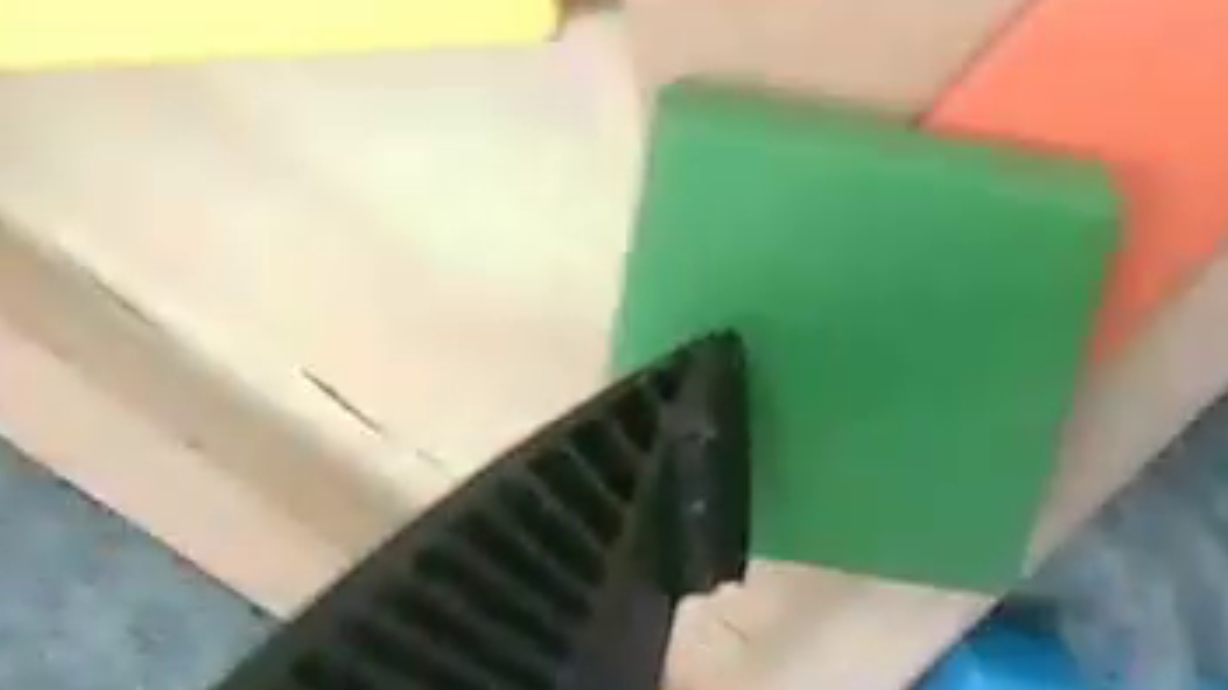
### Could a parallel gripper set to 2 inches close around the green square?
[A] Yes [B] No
[A]

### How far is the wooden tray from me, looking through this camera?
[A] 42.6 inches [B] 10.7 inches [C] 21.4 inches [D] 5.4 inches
[D]

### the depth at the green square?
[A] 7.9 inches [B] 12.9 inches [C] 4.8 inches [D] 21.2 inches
[C]

